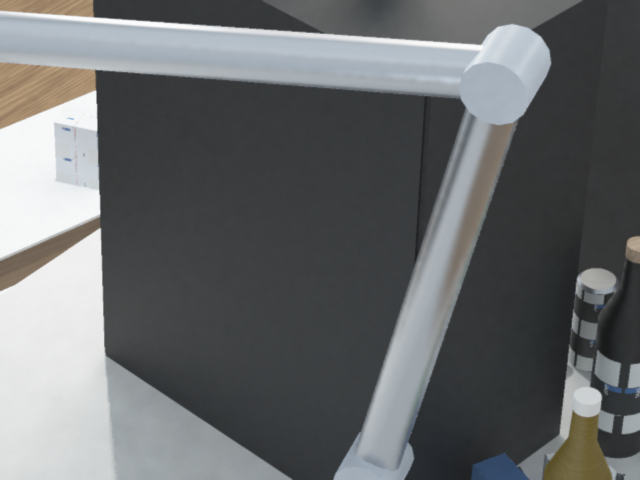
Q: What depth would a depth sensor at the camera report for point [126, 9], in m?
A: 2.78 metres
Q: What depth would a depth sensor at the camera report for point [278, 427], in m?
A: 2.92 metres
Q: What depth would a depth sensor at the camera report for the can at pixel [587, 314], in m?
A: 3.07 metres
Q: What depth would a depth sensor at the camera report for point [579, 344], in m?
A: 3.10 metres
Q: What depth would a depth sensor at the camera report for point [331, 439], in m?
A: 2.85 metres
Q: What depth would a depth sensor at the camera report for point [477, 416], in m?
A: 2.85 metres
Q: What's the z-distance of point [426, 27] from the camera, in m?
A: 2.56 metres
Q: In three-dimensional space, how far apart are point [579, 344] and the can at pixel [587, 314], in m?
A: 0.05 metres
